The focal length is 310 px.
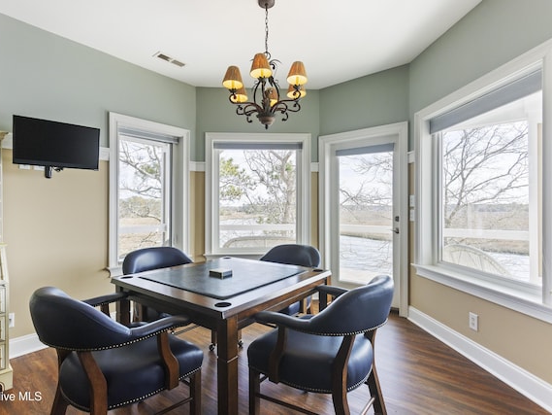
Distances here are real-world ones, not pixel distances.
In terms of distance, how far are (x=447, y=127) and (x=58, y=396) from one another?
337cm

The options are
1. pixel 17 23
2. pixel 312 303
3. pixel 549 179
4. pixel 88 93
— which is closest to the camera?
pixel 549 179

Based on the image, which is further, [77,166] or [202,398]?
[77,166]

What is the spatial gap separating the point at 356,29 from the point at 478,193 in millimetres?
1724

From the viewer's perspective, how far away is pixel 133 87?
3.25 metres

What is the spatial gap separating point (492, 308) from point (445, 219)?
944 millimetres

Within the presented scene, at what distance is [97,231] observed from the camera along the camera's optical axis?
116 inches

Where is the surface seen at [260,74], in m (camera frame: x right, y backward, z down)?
(-0.10, -1.91, -0.82)

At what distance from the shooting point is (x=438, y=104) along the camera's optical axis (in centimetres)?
286

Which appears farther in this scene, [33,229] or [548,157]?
[33,229]

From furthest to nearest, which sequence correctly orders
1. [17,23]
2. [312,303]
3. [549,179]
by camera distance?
[312,303] → [17,23] → [549,179]

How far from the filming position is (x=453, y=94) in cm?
267

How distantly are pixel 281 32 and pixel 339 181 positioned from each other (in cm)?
189

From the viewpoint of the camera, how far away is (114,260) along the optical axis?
306 cm

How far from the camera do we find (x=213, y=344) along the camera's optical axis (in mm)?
2594

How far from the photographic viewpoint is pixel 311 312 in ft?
11.5

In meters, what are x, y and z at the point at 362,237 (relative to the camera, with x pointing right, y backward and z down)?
(1.04, -3.79, 0.36)

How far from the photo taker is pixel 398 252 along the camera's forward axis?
3482 millimetres

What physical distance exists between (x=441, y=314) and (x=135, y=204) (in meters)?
3.27

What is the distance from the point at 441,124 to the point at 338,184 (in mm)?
1355

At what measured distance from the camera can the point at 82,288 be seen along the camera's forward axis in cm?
286

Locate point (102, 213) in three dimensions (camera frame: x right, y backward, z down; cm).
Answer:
(-170, -298, 6)

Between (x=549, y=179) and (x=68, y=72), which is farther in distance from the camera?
(x=68, y=72)
